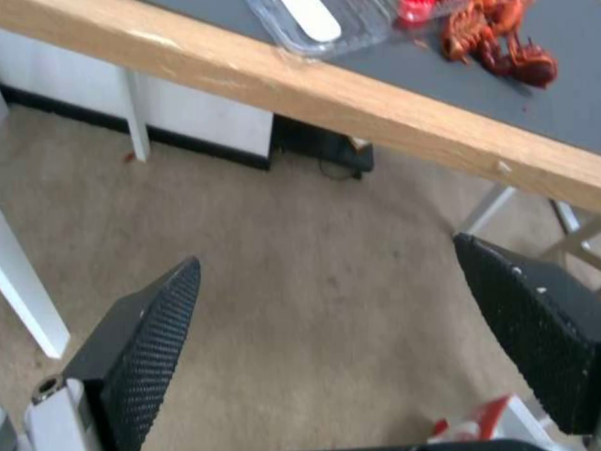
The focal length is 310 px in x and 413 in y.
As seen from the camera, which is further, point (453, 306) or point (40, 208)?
point (453, 306)

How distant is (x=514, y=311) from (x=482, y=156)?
168 millimetres

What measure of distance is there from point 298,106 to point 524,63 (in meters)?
0.21

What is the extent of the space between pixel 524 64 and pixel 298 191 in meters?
0.89

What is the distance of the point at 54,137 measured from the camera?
1.00m

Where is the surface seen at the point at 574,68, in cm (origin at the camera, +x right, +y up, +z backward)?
(29.4, 12.7, -32.9)

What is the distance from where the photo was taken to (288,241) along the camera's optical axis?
1.02 metres

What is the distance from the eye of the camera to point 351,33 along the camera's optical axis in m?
0.25

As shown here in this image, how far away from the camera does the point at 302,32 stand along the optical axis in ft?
0.79

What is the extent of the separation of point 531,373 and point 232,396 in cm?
76.7

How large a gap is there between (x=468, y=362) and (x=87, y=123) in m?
1.41

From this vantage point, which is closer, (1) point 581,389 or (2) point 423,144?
(1) point 581,389

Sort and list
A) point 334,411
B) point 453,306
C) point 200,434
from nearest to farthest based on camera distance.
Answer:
point 200,434
point 334,411
point 453,306

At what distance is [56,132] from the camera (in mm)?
1017

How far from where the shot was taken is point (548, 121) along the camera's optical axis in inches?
10.26

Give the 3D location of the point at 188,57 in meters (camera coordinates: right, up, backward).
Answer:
(-0.074, 0.083, -0.203)

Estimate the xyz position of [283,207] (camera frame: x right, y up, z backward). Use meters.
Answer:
(-0.057, 0.045, -1.086)

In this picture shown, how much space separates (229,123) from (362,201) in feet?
1.77

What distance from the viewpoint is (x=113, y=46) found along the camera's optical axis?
20.1 centimetres

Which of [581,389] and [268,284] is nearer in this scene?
[581,389]

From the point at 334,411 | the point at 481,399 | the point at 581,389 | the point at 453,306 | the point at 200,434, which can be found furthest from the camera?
the point at 453,306

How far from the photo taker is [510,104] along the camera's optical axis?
0.26m

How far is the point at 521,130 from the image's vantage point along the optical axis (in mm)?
246
